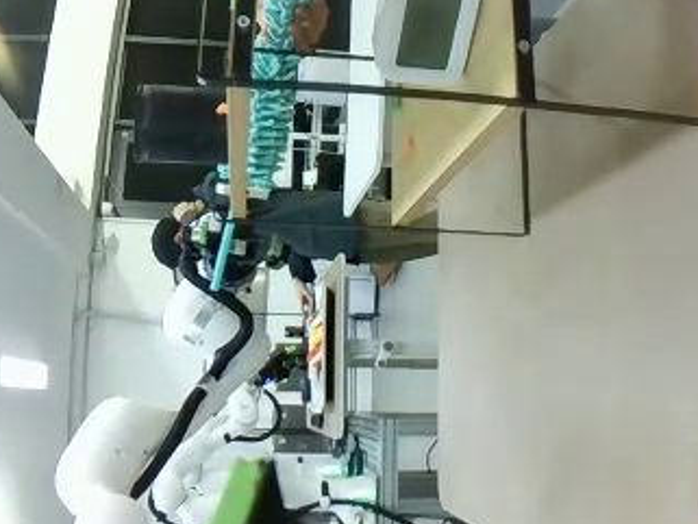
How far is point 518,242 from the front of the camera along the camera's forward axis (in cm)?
91.7

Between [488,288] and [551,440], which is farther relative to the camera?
[488,288]

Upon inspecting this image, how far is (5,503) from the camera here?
3929 millimetres

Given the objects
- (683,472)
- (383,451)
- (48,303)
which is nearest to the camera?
(683,472)

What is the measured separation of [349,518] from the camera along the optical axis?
2494 millimetres

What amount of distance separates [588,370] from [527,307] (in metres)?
0.170

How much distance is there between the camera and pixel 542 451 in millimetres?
804

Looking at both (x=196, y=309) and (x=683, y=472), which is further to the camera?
(x=196, y=309)

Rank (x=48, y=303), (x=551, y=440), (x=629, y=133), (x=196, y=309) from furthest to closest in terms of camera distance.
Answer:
(x=48, y=303), (x=196, y=309), (x=551, y=440), (x=629, y=133)

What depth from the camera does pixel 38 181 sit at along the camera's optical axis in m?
4.587

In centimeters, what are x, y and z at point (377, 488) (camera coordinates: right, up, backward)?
(8.2, -69.4, -236.7)

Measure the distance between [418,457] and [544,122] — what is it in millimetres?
1880

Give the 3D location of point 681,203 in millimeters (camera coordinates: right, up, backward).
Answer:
(254, 44, -569)

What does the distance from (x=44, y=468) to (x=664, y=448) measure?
4.710 meters

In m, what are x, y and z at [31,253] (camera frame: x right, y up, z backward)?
(-1.904, 0.046, -4.503)

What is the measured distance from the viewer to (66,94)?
5417mm

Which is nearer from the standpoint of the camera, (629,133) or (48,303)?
(629,133)

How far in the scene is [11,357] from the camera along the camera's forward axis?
4.164 metres

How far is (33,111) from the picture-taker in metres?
5.374

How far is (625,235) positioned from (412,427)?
2077mm

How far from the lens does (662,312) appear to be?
589 mm

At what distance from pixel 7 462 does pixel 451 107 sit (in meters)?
4.121

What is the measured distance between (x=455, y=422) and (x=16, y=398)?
12.304ft
